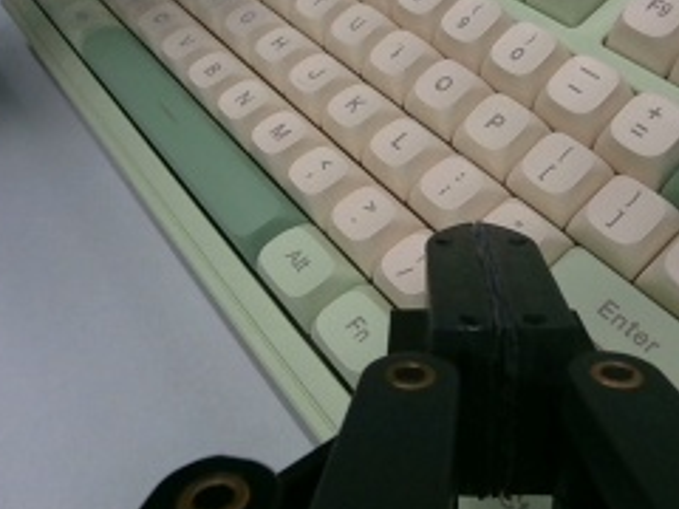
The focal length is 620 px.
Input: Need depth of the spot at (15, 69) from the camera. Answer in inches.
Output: 10.8 inches
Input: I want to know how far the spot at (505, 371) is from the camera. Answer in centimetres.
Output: 6.9 centimetres
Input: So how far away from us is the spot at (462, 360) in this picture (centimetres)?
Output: 7.0 centimetres
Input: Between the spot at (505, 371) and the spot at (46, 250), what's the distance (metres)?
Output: 0.182 metres
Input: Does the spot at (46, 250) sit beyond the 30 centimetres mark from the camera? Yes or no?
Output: no
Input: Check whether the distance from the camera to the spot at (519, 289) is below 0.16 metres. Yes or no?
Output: yes
